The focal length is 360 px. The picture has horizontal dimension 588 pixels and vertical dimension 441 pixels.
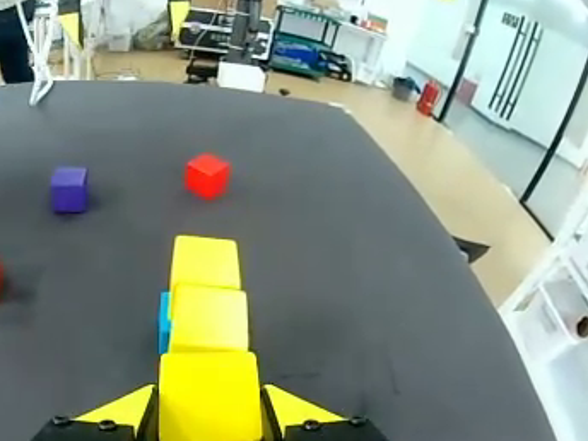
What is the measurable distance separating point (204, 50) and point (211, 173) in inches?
135.26

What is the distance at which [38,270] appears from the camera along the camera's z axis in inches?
8.54

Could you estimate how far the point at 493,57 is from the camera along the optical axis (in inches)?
135.09

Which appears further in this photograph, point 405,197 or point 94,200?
point 405,197

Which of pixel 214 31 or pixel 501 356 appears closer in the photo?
pixel 501 356

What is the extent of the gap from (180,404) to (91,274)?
184 millimetres

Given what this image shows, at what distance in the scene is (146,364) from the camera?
19.4cm

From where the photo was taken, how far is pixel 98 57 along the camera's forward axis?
3033mm

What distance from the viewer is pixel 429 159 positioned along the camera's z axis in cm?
302.8

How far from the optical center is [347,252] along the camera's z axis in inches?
13.46

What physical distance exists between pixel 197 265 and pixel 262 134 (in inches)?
14.35

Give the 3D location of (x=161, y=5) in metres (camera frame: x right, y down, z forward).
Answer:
(-1.292, -2.391, 3.249)

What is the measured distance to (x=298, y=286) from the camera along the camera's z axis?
0.287 meters

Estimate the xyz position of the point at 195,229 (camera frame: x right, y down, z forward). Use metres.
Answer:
(-0.084, 0.008, 0.303)

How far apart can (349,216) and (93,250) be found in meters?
0.259

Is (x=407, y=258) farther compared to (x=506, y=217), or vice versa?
(x=506, y=217)

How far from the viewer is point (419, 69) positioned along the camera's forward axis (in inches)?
179.24

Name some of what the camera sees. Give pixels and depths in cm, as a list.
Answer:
- yellow cube (209,400): 9.3 cm
